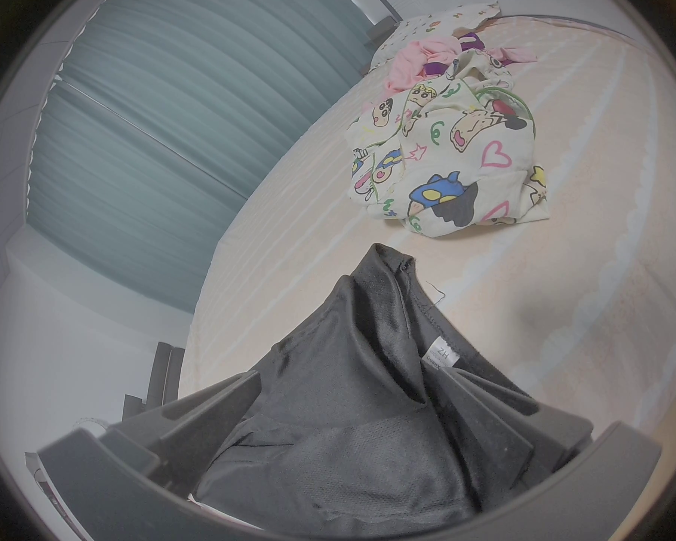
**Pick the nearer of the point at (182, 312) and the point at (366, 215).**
point at (366, 215)

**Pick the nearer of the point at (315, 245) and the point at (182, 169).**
point at (315, 245)

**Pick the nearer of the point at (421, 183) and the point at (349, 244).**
point at (421, 183)

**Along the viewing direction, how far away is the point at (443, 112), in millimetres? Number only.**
128

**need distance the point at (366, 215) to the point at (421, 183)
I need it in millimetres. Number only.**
101

